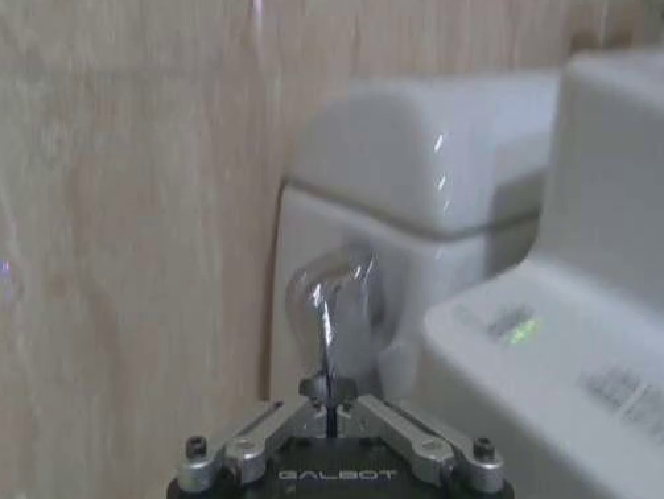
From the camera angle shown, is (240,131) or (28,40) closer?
(28,40)

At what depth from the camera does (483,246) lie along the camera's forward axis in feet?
0.799

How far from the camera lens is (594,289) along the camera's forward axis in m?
0.195

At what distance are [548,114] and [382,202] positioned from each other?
0.424 ft

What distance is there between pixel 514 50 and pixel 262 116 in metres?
0.395

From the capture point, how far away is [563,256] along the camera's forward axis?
20.8cm

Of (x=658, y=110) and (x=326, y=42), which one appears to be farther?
(x=326, y=42)

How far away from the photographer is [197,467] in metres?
0.115

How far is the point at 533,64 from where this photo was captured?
24.24 inches

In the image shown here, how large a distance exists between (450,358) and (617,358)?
0.061 meters

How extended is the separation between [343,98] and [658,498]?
22.6 cm

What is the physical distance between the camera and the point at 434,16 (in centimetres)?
46.1

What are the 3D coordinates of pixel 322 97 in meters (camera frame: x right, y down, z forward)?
(-0.009, -0.100, 0.375)

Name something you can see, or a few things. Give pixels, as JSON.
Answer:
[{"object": "chrome flush lever", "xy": [333, 302]}]

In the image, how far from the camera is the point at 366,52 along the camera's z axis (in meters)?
0.403

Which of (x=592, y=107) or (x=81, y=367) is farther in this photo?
(x=81, y=367)

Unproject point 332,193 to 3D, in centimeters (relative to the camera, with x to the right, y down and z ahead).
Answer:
(-0.1, -2.8, 28.8)

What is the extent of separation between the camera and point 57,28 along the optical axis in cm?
23.9
